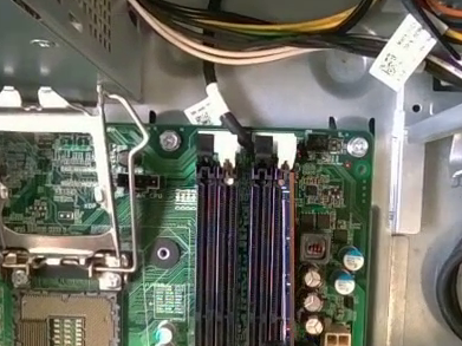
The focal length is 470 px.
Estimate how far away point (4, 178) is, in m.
0.18
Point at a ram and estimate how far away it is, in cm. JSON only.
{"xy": [288, 275], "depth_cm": 17.2}
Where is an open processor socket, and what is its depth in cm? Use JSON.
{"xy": [69, 339], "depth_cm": 18.4}
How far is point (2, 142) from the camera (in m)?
0.17
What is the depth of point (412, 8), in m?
0.14
